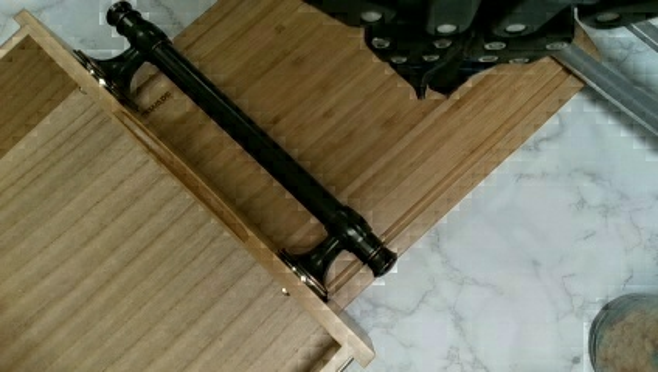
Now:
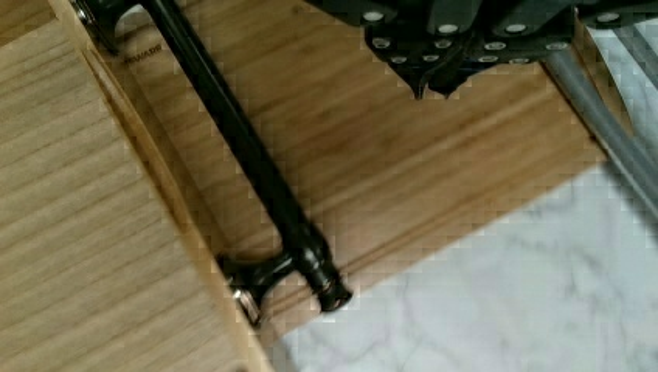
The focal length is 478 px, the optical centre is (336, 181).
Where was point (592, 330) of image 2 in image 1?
[608, 234]
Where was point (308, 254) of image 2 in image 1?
[350, 232]
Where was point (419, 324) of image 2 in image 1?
[459, 269]
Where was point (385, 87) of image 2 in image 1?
[374, 76]
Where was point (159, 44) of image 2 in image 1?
[167, 91]
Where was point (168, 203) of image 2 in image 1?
[225, 220]
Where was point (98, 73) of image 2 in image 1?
[133, 128]
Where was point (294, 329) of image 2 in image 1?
[352, 300]
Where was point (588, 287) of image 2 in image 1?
[596, 197]
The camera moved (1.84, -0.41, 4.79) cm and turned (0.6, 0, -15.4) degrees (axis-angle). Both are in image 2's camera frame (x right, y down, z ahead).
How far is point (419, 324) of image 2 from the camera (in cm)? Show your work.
In image 1: (459, 269)
Lens distortion: small
Without the rotation = (459, 269) rotated by (-0.6, 0, 15.4) degrees = (431, 304)
Parallax in y = 304 − 324 = -20 px
Pixels from centre = 304 − 181 = 123 px
Depth = (focal length × move down − pixels from centre × move ahead) / parallax = (478 × (-0.41) − 123 × 4.79) / (-20) = (-195.98 − 589.17) / (-20) = -785.15 / (-20) = 39.3 cm
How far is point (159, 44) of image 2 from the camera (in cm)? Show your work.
In image 1: (167, 91)
Lens distortion: small
Without the rotation = (167, 91) rotated by (-0.6, 0, 15.4) degrees = (197, 55)
Parallax in x = 197 − 159 = 38 px
Pixels from centre = 197 − 336 = -139 px
Depth = (focal length × move right − pixels from centre × move ahead) / parallax = (478 × 1.84 − (-139) × 4.79) / 38 = (879.52 − (-665.81)) / 38 = 1545.33 / 38 = 40.7 cm
